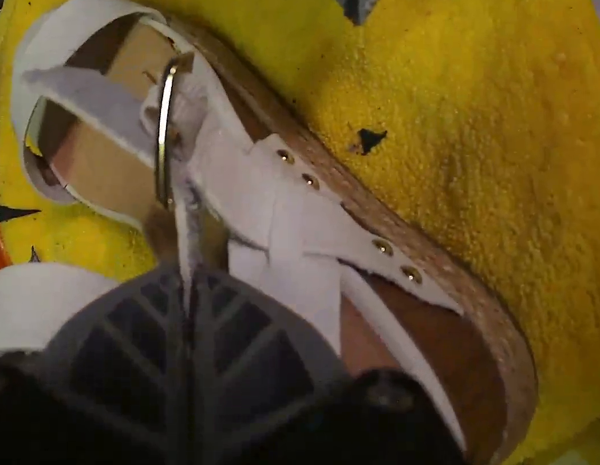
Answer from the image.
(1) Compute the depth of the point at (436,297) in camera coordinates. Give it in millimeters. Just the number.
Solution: 131
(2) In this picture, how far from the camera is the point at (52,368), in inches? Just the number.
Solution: 3
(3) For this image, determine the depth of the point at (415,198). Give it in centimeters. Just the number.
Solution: 17
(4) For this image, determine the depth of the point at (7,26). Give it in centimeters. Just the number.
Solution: 30
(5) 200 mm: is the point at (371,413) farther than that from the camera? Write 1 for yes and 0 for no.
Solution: 0
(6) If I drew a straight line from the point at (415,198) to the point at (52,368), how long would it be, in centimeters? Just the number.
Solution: 12
